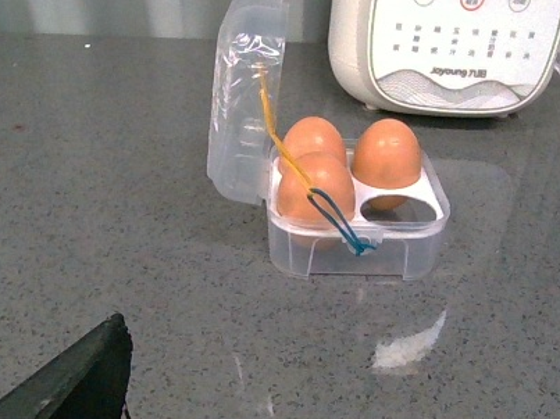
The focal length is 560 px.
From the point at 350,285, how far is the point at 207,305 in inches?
3.06

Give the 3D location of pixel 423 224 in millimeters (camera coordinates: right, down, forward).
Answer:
(76, 8, 291)

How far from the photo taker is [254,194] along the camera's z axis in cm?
29.0

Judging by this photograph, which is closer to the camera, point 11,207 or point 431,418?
point 431,418

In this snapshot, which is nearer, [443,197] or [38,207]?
[443,197]

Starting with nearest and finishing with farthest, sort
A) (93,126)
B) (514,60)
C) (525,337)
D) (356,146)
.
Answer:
(525,337) → (356,146) → (514,60) → (93,126)

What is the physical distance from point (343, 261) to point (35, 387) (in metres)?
0.232

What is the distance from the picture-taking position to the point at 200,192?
1.260 feet

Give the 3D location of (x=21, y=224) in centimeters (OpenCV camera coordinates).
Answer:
(-15.9, 0.9, 34.7)

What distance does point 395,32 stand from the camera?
43.9 centimetres

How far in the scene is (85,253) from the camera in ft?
1.059

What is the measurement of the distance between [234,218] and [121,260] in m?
0.075

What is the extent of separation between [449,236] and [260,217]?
0.121 meters

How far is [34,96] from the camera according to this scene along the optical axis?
0.537 meters

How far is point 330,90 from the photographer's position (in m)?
0.569

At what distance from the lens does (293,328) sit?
0.274 meters

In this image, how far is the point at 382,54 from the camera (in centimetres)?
44.9

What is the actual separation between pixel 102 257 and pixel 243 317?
0.316ft

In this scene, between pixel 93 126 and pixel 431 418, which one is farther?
pixel 93 126

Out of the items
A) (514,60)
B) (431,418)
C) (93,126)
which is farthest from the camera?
(93,126)

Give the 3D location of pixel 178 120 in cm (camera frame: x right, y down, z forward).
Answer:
(-8.9, -7.9, 49.6)

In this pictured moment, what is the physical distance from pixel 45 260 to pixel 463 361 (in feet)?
0.758

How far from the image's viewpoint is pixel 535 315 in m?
0.284
